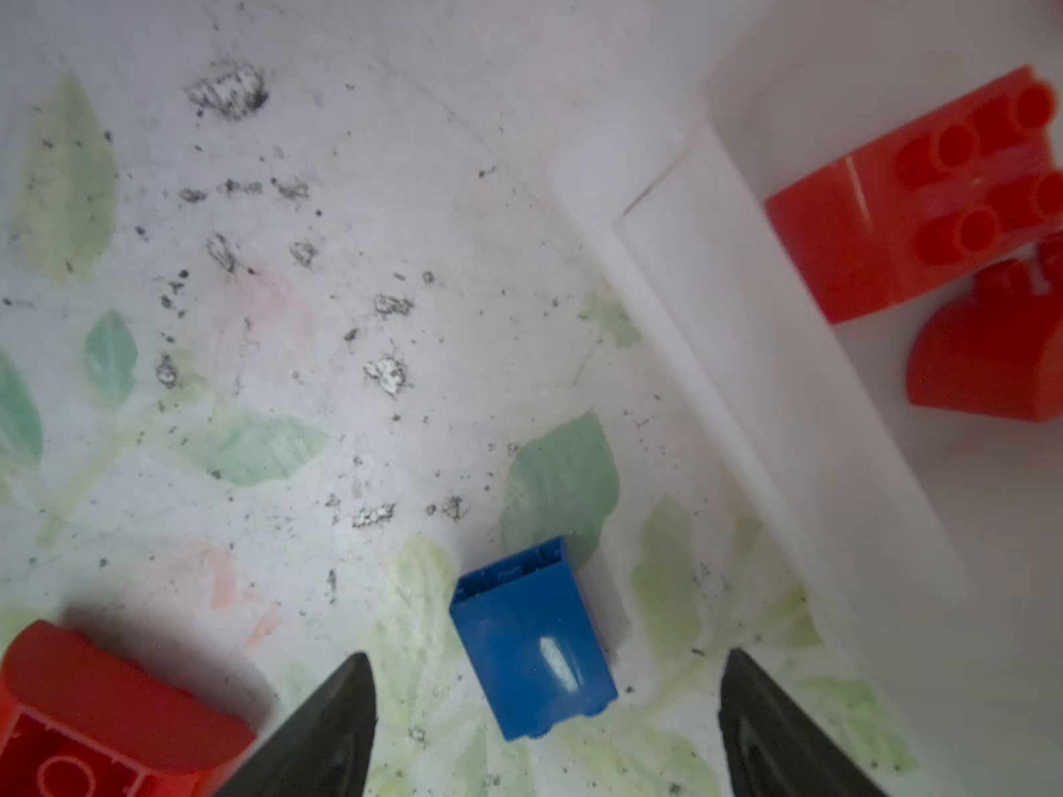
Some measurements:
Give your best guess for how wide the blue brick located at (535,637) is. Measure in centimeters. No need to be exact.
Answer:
3 cm
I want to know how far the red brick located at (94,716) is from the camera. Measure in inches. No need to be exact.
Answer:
4 in
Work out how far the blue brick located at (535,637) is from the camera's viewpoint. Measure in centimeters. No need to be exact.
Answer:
12 cm
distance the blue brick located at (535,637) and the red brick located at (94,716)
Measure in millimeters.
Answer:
113 mm
